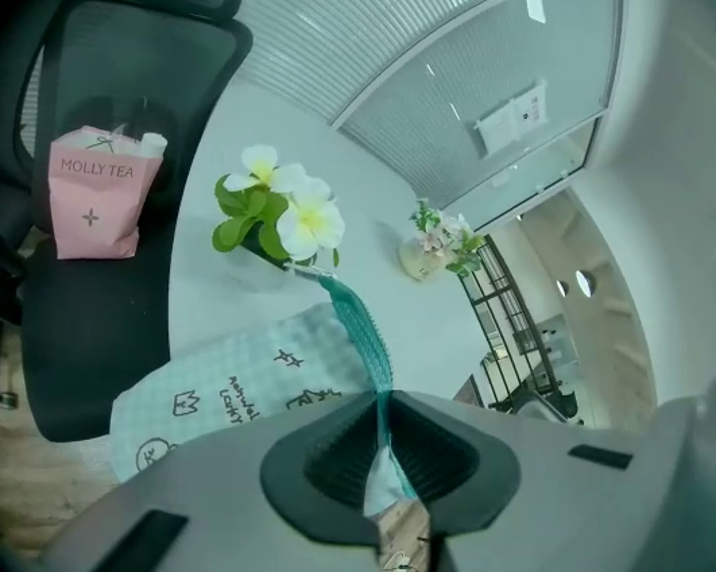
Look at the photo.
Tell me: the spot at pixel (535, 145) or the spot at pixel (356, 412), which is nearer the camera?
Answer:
spot at pixel (356, 412)
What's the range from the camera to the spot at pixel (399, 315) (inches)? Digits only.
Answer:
16.6
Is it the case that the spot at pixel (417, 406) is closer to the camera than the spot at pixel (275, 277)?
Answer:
Yes
